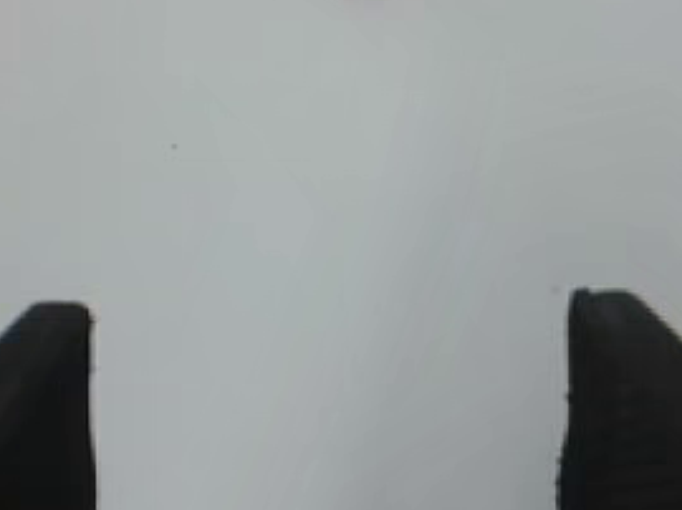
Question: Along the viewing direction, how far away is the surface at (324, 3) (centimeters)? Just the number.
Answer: 43.2

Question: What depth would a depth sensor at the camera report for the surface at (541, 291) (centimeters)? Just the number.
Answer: 37.5

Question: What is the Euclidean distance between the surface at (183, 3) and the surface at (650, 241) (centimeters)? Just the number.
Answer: 17.9

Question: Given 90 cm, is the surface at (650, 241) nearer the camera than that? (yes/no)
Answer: yes

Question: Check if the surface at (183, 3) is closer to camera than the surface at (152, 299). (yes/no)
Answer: no

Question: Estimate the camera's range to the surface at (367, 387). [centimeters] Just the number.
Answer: 35.7

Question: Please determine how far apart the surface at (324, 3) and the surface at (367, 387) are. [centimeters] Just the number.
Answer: 14.7

